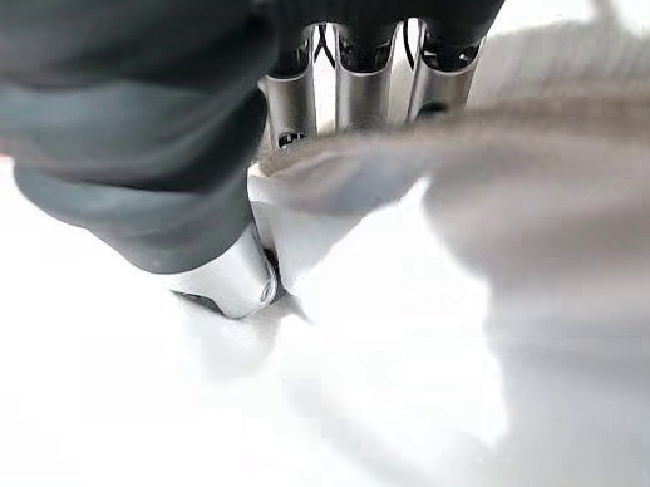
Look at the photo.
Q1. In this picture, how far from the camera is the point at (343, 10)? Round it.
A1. 3 in

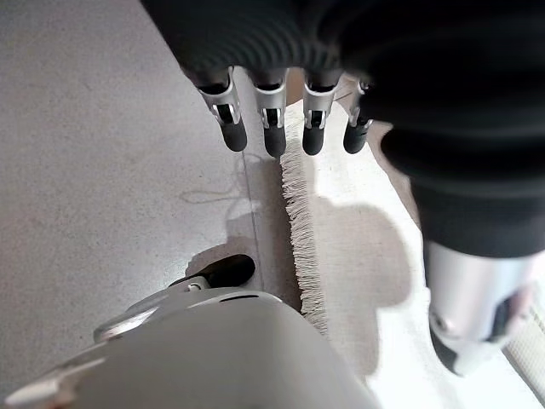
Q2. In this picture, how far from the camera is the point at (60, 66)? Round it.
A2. 23 in

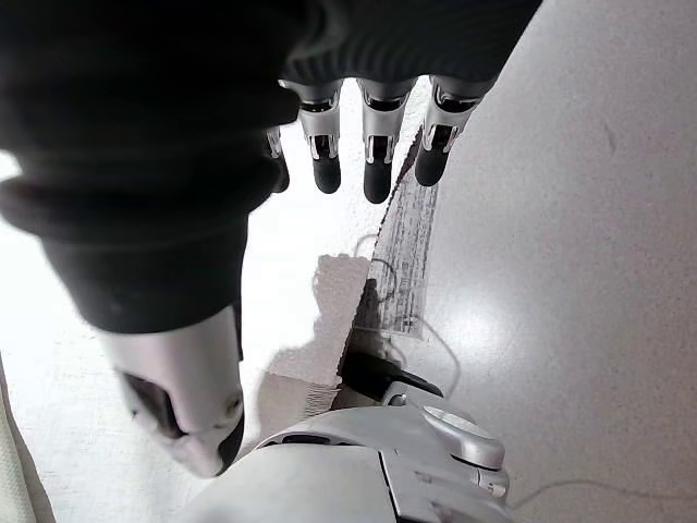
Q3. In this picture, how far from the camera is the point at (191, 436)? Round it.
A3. 3 in

